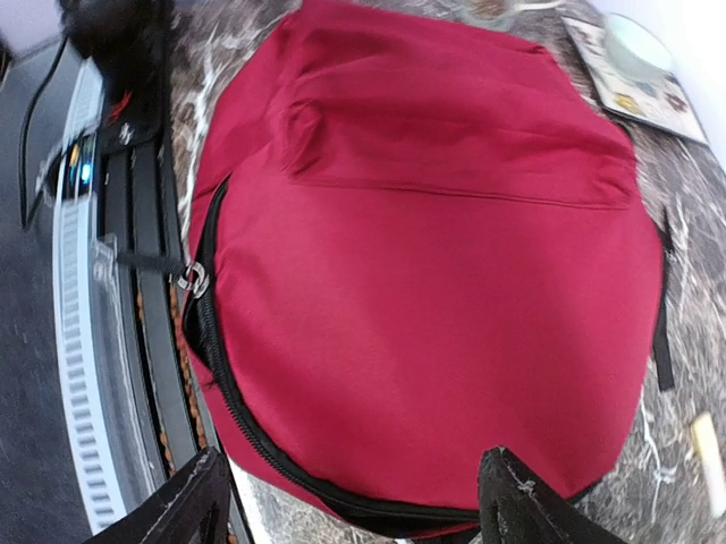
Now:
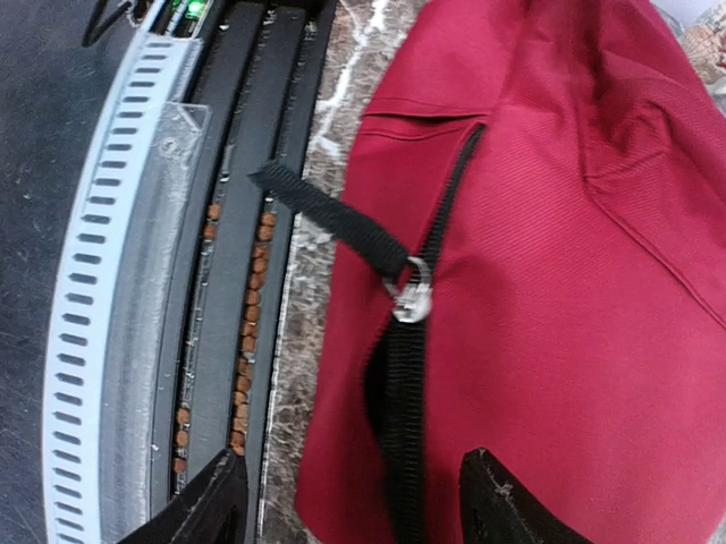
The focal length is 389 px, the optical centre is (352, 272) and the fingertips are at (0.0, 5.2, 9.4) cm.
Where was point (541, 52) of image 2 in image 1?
[272, 99]
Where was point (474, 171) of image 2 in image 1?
[225, 205]
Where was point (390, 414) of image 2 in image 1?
[207, 353]
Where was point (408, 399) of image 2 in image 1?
[210, 339]
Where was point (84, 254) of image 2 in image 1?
[71, 358]
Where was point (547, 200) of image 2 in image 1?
[266, 198]
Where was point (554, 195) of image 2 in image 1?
[269, 193]
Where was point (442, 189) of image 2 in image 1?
[204, 224]
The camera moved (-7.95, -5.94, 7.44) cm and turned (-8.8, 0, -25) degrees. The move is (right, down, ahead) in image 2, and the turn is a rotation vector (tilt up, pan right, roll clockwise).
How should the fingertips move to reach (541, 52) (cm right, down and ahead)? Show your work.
Same point in image 1: (272, 99)
Lens distortion: too large to triangulate
Depth by eye ~ 14.2 cm
Right of the camera ~ 8.5 cm
Down from the camera ~ -9.9 cm
From the fingertips = (right, down, depth) - fingertips = (8.5, -9.9, 14.2) - (0.0, 5.2, 9.4) = (8.5, -15.1, 4.8) cm
Would closing now pinch that exact spot? no
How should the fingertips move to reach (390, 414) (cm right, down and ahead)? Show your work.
Same point in image 1: (207, 353)
Lens distortion: small
Corrected for the turn = (207, 353) rotated by (8.8, 0, 25) degrees = (200, 226)
Disparity in x = 200 - 390 = -190 px
Pixels from centre = 200 - 352 = -152 px
Depth = (focal length * move right - pixels from centre * move ahead) / disparity = (389 * (-7.95) - (-152) * 7.44) / (-190) = (-3092.55 - (-1130.88)) / (-190) = -1961.67 / (-190) = 10.3 cm
Right of the camera ~ 1.1 cm
Down from the camera ~ 3.9 cm
From the fingertips = (right, down, depth) - fingertips = (1.1, 3.9, 10.3) - (0.0, 5.2, 9.4) = (1.1, -1.3, 0.9) cm
Would closing now pinch that exact spot? maybe
